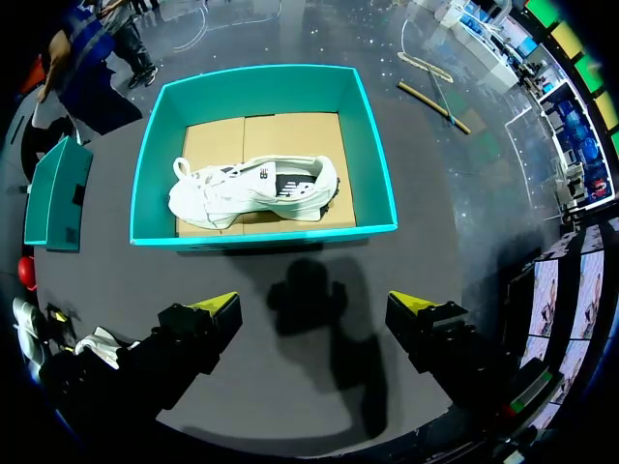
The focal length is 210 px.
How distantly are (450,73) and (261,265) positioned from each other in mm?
3301

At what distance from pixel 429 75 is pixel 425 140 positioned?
2218 millimetres

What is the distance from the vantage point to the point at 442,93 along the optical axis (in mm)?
1615

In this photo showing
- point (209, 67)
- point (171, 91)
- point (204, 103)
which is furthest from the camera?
point (209, 67)

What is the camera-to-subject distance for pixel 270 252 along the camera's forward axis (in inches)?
14.17

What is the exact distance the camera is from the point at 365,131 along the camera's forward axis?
29.7cm

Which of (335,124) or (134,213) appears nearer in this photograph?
(134,213)

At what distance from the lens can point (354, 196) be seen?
0.376 m

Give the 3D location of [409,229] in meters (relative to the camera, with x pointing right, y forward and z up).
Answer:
(0.209, 0.403, -0.013)

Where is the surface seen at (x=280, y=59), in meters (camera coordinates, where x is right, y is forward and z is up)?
(-0.116, 0.569, 0.603)

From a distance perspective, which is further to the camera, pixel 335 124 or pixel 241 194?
pixel 335 124

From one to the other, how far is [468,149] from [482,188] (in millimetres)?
412

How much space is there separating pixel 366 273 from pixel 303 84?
1.250 ft

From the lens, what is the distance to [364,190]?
0.330 m

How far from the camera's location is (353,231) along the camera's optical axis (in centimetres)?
23.8

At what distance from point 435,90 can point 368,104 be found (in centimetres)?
221.9

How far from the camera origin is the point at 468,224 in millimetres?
1343

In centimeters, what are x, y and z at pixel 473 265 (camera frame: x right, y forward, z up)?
(134.1, 128.4, -34.5)

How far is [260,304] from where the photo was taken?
0.341m

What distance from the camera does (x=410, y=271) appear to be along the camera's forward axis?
38.7 cm

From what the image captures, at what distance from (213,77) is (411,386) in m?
0.783

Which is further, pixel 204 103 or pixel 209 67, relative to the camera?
pixel 209 67

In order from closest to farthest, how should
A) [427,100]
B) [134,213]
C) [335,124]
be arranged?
[134,213]
[335,124]
[427,100]
